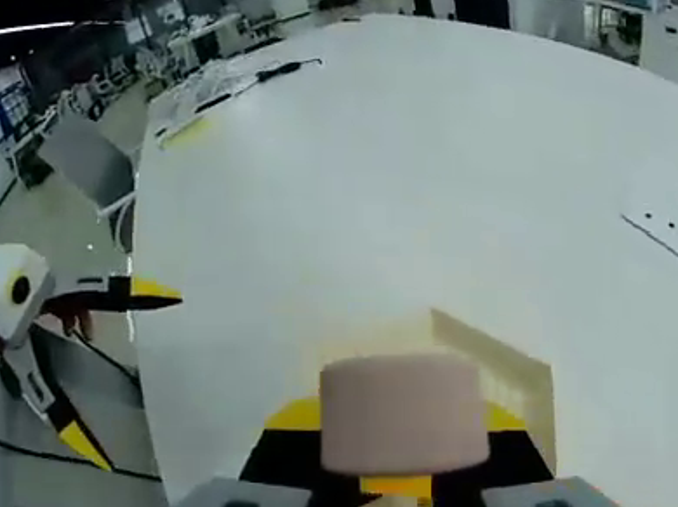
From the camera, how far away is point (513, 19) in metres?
2.107

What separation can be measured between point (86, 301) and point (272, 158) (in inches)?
16.62

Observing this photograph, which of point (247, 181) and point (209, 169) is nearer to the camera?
point (247, 181)

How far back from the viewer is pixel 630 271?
0.289 m

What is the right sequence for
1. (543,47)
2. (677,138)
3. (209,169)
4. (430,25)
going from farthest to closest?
(430,25) → (543,47) → (209,169) → (677,138)

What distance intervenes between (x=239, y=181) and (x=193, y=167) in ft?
0.576

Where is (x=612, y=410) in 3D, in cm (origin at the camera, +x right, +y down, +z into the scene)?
(21.1, 13.1, 21.2)

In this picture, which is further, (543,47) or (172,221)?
(543,47)

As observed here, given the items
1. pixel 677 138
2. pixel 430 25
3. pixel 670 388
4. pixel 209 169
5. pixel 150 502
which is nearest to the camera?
pixel 670 388

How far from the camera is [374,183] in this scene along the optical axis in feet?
1.642

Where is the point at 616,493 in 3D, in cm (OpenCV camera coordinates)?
(19.1, 18.4, 16.7)

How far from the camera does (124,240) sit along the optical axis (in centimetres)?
130.0

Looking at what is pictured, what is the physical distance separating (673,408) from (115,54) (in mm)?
7204

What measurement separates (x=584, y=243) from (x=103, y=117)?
6918 mm

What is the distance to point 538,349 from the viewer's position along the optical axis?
274mm

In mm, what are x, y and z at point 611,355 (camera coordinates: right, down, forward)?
(229, 93, 244)

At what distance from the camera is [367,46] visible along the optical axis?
1.080 meters

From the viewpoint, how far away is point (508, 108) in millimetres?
571

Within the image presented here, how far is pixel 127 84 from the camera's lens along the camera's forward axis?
520.6 centimetres

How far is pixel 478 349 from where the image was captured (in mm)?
274

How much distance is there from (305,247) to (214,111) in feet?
2.319

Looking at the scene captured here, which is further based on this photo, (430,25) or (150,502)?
(430,25)

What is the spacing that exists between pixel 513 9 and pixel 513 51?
6.374 feet
